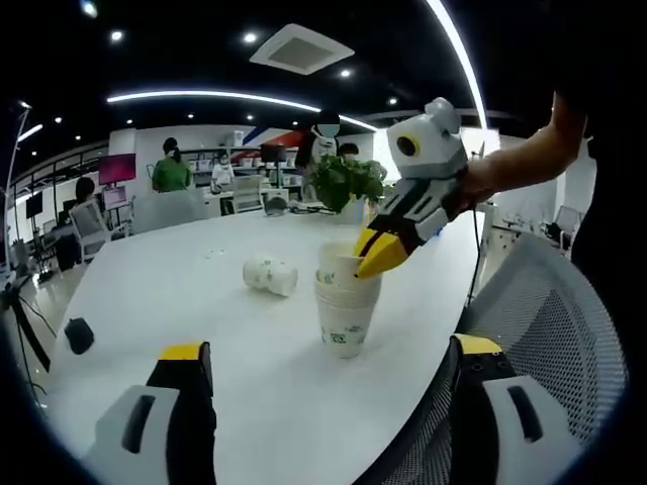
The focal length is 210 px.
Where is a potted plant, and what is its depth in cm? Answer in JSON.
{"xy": [340, 181], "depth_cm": 82.5}
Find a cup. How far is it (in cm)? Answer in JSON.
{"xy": [268, 273], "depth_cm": 35.5}
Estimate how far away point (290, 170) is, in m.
5.968
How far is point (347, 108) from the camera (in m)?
4.723
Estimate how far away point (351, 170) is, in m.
0.864
